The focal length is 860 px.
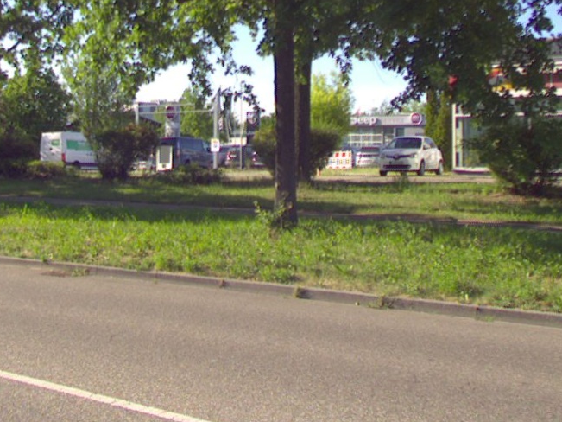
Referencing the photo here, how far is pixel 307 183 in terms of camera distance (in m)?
23.1

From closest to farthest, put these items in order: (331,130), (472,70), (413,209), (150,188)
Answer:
1. (472,70)
2. (413,209)
3. (331,130)
4. (150,188)

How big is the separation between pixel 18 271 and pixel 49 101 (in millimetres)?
46124

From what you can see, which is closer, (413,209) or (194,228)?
(194,228)

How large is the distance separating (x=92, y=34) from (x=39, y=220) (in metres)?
4.33

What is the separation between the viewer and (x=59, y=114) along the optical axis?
58.2 metres

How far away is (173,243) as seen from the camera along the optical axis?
12.9m

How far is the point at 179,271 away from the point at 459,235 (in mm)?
5231

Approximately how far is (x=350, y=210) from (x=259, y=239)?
22.2 ft

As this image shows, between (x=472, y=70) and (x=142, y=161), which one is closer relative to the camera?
(x=472, y=70)

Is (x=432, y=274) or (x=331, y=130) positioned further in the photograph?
(x=331, y=130)

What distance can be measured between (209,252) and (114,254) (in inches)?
57.1

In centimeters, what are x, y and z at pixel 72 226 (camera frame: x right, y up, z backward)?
(-391, -32, -1582)

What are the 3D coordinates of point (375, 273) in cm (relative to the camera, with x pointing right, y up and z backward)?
(107, -71, -1071)

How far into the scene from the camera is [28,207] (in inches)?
804

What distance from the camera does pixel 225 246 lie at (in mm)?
12285

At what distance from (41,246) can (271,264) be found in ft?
14.1

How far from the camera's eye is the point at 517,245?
12.9m

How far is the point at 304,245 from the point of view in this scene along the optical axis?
12894 mm

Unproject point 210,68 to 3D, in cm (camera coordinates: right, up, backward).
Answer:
(-147, 285, -1779)

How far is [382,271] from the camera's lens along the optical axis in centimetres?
1077

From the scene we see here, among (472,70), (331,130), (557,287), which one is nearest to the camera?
(557,287)

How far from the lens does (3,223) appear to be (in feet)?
54.1
